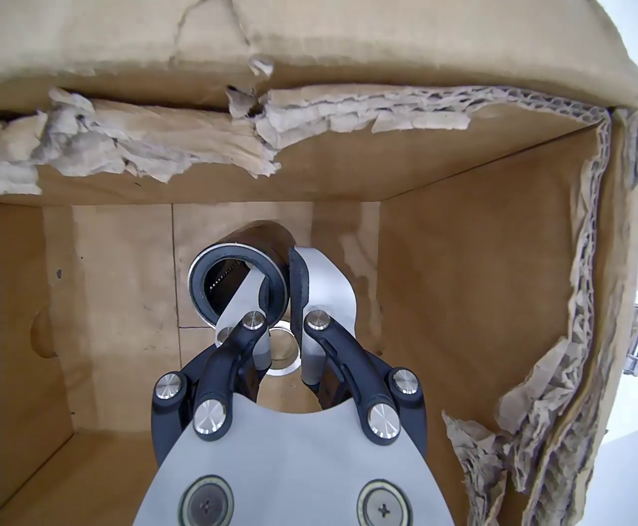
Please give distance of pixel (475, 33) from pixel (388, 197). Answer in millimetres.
They're about 143 mm apart.

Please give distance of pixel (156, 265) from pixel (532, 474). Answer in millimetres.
They're about 252 mm apart.

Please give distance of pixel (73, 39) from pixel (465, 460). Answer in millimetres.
They're about 179 mm apart.

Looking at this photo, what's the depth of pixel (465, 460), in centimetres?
Around 9.2 cm.

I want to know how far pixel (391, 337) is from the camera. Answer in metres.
Estimated at 0.195 m.

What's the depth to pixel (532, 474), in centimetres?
It's about 6.7 cm away.

